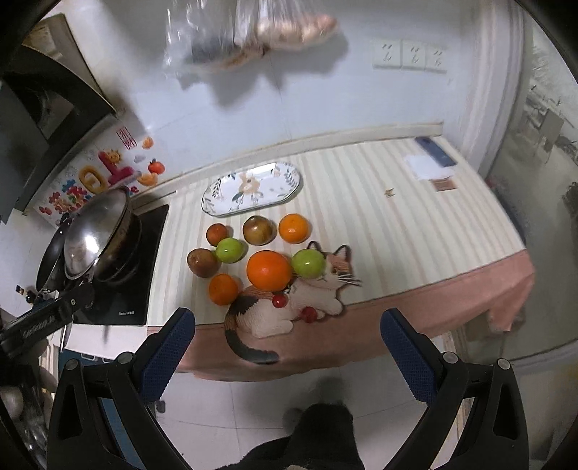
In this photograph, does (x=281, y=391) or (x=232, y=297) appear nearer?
(x=232, y=297)

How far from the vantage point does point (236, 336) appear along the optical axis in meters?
0.40

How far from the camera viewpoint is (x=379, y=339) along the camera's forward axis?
1.141ft

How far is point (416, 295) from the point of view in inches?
14.55

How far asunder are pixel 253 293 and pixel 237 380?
257 millimetres

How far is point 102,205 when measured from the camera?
1.571ft

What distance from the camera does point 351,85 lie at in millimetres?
478

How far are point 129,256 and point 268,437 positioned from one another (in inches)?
42.26

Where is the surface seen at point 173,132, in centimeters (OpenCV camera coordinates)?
(-33.2, -33.3, 53.3)

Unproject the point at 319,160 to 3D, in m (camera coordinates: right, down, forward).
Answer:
(0.096, -0.251, 0.621)

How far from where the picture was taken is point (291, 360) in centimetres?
36.3

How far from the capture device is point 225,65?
367 millimetres

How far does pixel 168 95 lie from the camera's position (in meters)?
0.43

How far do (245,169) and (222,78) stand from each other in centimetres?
30.0

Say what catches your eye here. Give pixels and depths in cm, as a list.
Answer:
- cat-shaped mat (289, 307): 41.4 cm
- floral oval plate (253, 188): 60.3 cm
- lidded steel wok (95, 235): 41.9 cm

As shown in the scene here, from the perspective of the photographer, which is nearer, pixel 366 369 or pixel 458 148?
pixel 458 148

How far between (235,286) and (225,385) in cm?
94.6

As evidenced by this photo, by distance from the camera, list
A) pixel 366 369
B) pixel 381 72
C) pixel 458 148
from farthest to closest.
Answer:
pixel 366 369 → pixel 458 148 → pixel 381 72
